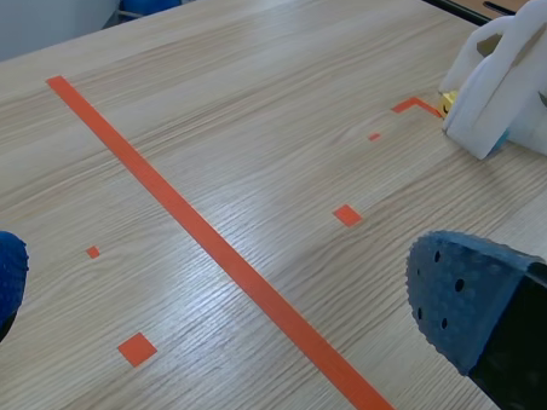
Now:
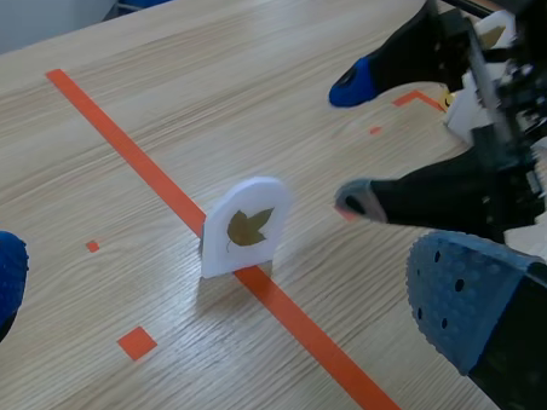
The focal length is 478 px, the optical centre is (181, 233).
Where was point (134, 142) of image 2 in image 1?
[135, 148]
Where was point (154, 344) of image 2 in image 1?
[154, 350]
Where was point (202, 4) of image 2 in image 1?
[202, 11]
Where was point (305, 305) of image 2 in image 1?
[305, 311]
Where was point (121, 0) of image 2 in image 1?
[122, 7]
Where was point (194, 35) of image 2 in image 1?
[194, 43]
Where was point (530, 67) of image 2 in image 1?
moved
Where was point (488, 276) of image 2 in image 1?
on the gripper
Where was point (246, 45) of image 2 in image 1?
[245, 52]
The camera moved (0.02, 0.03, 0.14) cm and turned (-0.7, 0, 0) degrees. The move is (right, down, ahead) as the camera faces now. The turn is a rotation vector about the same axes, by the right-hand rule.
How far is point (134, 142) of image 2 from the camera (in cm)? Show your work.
Same point in image 1: (135, 148)
Lens distortion: small
With the camera's turn undone = (135, 148) rotated by (0.7, 0, 0) degrees = (135, 142)
Disparity in x = 135 − 134 = 1 px, too small to triangulate
Depth ≈ 45.5 cm
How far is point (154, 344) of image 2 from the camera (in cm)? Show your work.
Same point in image 1: (154, 350)
Lens distortion: small
With the camera's turn undone = (154, 350) rotated by (0.7, 0, 0) degrees = (154, 344)
Disparity in x = 154 − 154 = 0 px, too small to triangulate
Depth ≈ 32.6 cm
